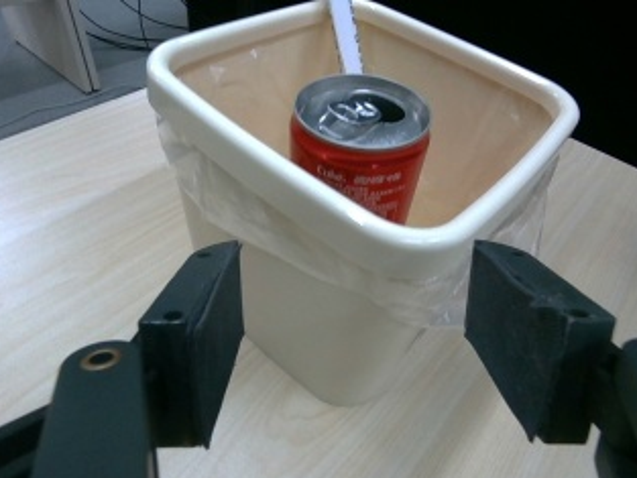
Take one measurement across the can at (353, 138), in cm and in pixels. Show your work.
True span: about 5.2 cm
Edge pixels: (292, 120), (422, 160)
Span in the image = sqrt((422 - 292)^2 + (160 - 120)^2) = 136 px
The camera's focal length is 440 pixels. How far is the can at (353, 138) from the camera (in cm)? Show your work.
Distance from the camera = focal length * true span / span in the image = 440 * 5.2 / 136 = 16.8 cm
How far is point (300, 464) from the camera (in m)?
0.227
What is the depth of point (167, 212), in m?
0.336
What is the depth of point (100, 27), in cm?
189.1
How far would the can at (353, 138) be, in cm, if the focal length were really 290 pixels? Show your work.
Distance from the camera = focal length * true span / span in the image = 290 * 5.2 / 136 = 11.1 cm
